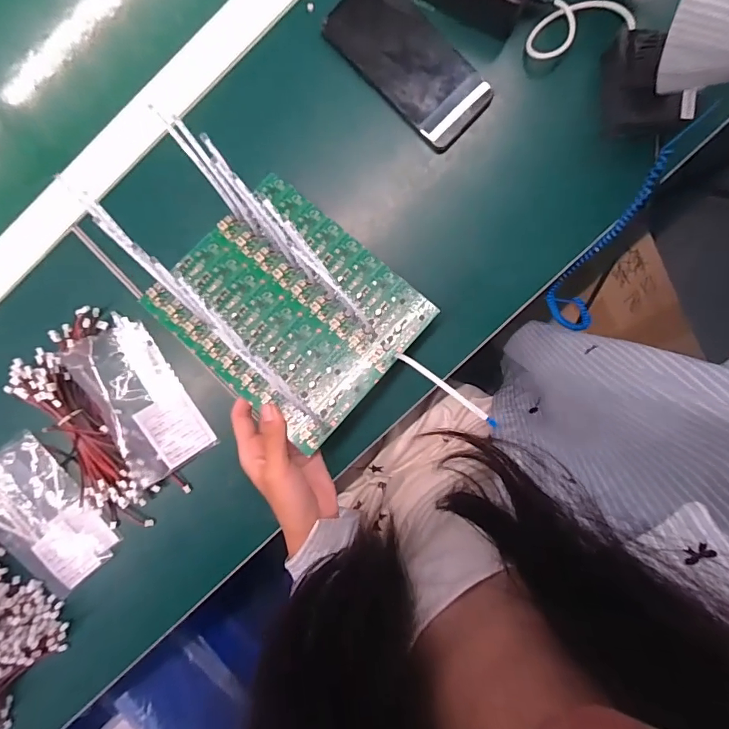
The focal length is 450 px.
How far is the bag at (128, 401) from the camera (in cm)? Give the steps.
Endpoints: (88, 334), (174, 472)
Real size ≈ 15.7 cm
Size in the image = √((174 - 88)² + (472 - 334)²) = 163 px
Distance = focal length · real size / size in the image = 450 · 15.7 / 163 = 43.3 cm
